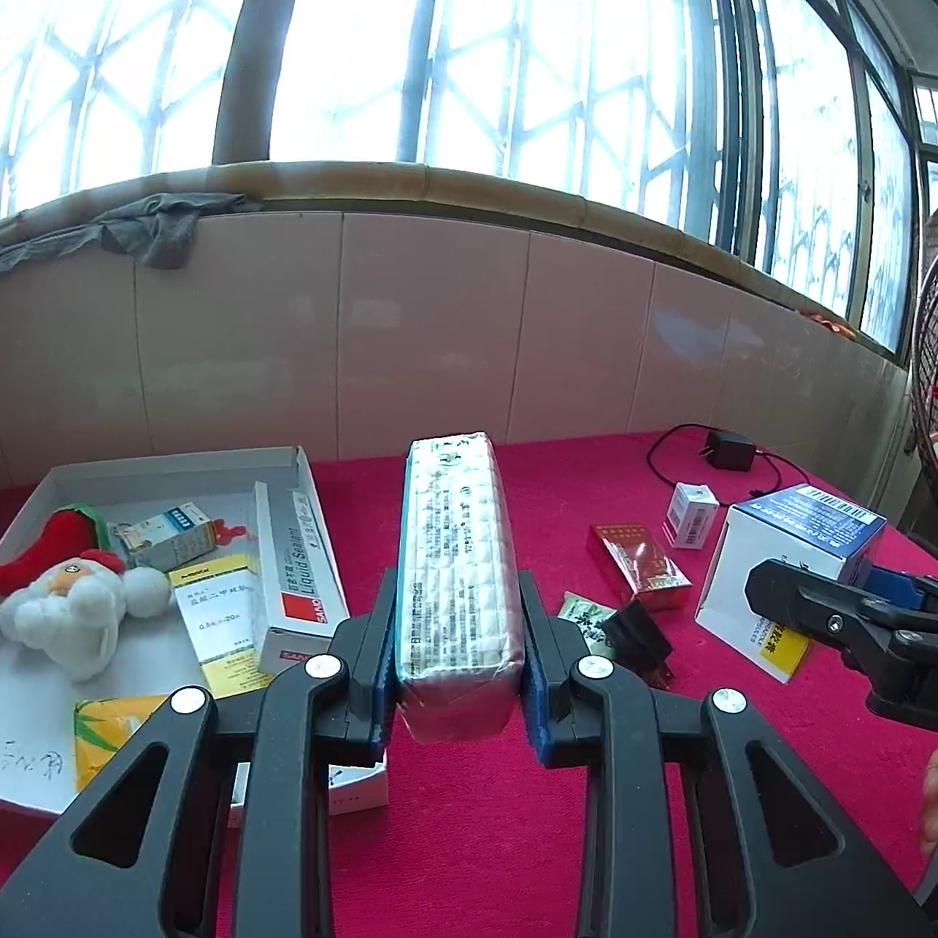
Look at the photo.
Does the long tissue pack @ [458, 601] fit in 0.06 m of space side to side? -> yes
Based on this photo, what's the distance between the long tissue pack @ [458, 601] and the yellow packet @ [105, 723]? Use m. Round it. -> It's about 0.18 m.
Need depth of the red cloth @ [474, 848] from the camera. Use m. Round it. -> 0.15 m, roughly.
